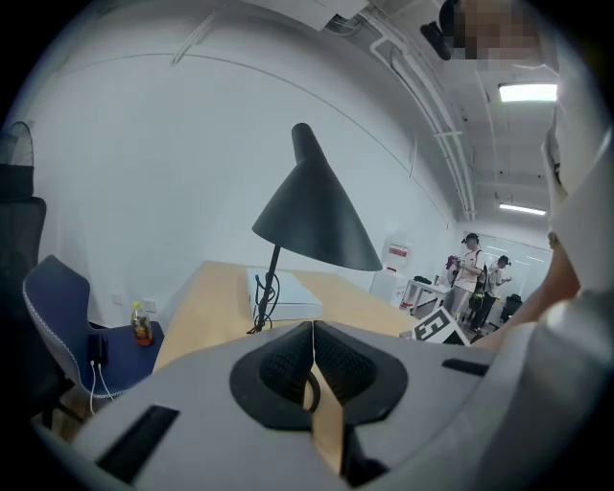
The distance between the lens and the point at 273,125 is 760 millimeters.
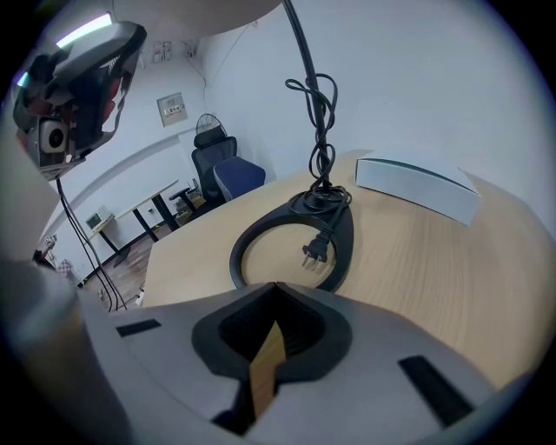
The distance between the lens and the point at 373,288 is 100 millimeters.
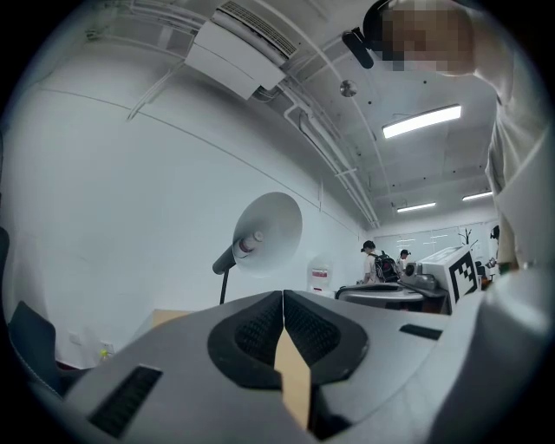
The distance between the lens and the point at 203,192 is 927 millimeters.
